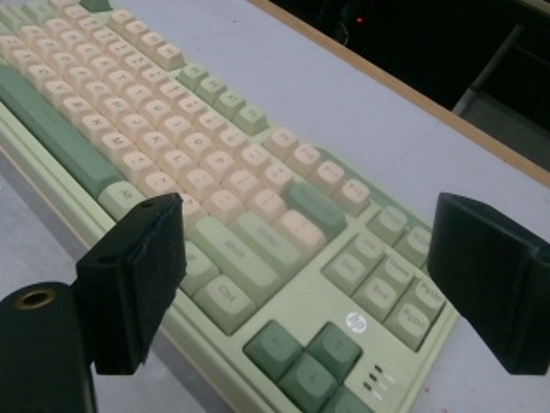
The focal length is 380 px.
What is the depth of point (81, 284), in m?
0.07
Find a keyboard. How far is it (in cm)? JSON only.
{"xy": [310, 319], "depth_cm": 16.9}
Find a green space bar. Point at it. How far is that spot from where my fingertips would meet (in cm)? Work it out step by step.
Where the fingertips would meet: at (307, 228), depth ≈ 11.2 cm
Green space bar: at (86, 166), depth ≈ 18.6 cm
Ahead = object depth - fingertip depth = 18.6 - 11.2 = 7.4 cm
Right of the fingertips ≈ -10.4 cm
Down from the fingertips ≈ -2.7 cm
Straight-line distance = √(ahead² + right² + down²) = √(7.4² + (-10.4)² + (-2.7)²) = 13.0 cm
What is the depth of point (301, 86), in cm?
38.1
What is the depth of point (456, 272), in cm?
8.9
